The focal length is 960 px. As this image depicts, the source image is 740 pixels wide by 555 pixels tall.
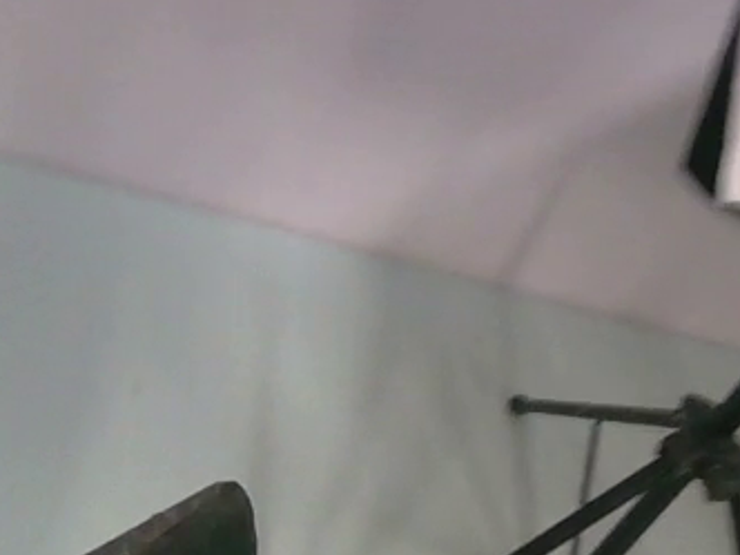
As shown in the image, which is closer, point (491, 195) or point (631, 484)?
point (631, 484)

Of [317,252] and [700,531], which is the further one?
[317,252]

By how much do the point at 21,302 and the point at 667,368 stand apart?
625 mm

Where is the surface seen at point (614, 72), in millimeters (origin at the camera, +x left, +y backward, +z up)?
(-216, -840, 180)

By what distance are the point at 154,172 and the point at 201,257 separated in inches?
3.63

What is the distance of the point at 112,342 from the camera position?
31.17 inches

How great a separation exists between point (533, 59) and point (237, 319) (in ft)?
1.111

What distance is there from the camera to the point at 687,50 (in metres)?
0.826

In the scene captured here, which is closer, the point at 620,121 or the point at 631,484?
the point at 631,484

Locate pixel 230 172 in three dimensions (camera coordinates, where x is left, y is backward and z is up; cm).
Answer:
(12.2, -91.9, 9.3)

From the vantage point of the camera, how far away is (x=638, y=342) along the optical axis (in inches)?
40.00

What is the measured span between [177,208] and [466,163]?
26.9cm

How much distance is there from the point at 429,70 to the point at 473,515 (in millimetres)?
381

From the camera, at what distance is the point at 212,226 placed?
931mm

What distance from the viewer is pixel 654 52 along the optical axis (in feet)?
2.711

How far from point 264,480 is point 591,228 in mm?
426

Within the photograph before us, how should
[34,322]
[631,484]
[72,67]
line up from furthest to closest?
[72,67] → [34,322] → [631,484]

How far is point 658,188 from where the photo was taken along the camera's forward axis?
0.920 m

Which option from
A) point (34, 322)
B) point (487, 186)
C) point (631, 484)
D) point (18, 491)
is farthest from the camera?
point (487, 186)

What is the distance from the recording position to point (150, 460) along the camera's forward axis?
719 millimetres

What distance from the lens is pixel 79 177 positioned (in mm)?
918

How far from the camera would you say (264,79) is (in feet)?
2.805

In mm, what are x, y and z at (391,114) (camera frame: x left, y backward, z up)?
(-22, -876, 143)
